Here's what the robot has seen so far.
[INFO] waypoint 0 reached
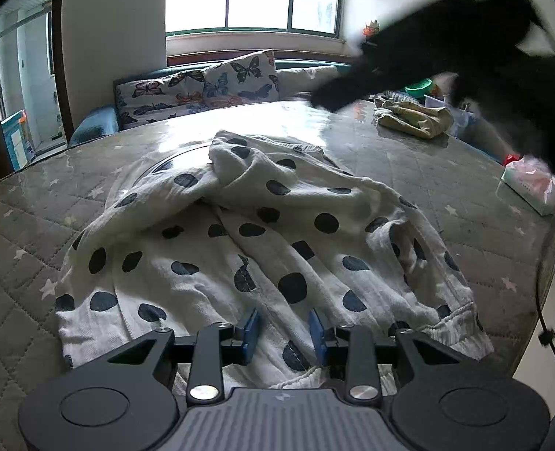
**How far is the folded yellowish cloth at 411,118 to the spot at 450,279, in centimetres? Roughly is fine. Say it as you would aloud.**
Fifty-three centimetres

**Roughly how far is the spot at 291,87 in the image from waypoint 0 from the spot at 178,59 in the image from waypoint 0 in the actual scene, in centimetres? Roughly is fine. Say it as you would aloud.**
Ninety-three centimetres

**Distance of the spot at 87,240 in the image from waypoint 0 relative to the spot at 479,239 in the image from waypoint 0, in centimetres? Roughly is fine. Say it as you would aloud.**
Thirty-nine centimetres

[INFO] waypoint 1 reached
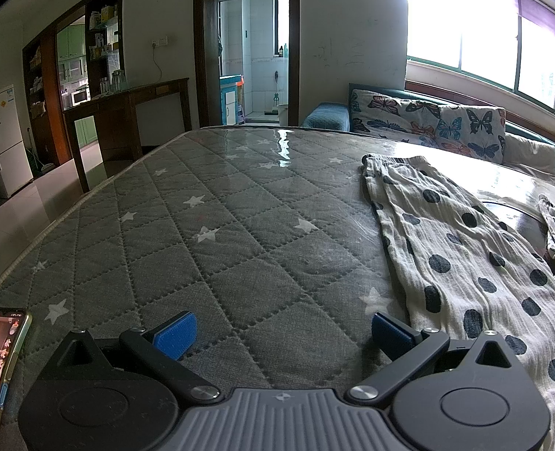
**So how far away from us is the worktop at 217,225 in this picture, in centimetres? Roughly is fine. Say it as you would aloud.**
Twenty-four centimetres

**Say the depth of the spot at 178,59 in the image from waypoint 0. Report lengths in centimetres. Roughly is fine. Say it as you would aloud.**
One hundred eighty centimetres

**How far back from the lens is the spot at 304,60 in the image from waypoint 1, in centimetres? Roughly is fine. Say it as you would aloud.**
One hundred seventy-three centimetres

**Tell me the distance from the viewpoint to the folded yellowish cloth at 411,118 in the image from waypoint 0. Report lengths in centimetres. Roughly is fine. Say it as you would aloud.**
Fifty-six centimetres

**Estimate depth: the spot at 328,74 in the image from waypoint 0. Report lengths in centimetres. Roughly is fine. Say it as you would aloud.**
Two hundred two centimetres

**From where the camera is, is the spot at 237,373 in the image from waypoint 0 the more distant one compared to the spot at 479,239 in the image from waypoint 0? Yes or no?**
No

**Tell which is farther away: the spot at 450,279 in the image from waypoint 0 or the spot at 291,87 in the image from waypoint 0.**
The spot at 291,87 in the image from waypoint 0

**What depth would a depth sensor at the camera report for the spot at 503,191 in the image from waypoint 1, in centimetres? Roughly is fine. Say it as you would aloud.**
Thirty-three centimetres

